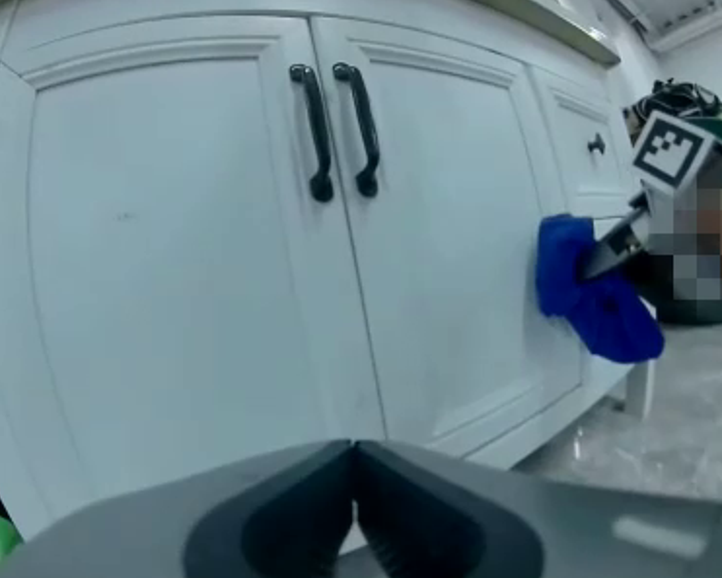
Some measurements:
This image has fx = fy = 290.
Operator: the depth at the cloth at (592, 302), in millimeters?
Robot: 266 millimeters
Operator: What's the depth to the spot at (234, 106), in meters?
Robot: 0.192 meters
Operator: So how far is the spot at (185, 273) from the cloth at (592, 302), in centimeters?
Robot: 37.2 centimeters
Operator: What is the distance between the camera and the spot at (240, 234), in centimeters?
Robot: 19.3 centimeters
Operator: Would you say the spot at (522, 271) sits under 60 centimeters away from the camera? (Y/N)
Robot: Y
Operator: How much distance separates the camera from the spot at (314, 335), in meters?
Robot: 0.209 meters
